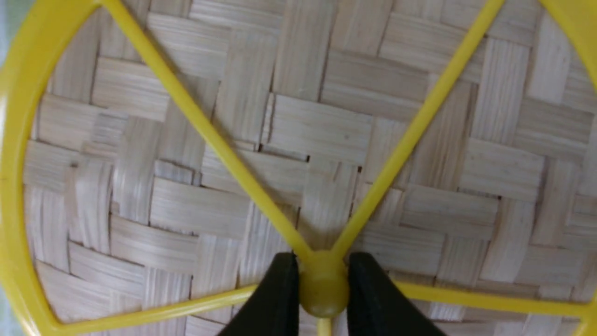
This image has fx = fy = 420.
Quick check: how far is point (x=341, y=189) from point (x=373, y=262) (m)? 0.024 m
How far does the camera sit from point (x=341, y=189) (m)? 0.122 m
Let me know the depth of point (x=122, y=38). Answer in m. 0.117 m
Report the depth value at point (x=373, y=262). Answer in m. 0.107 m
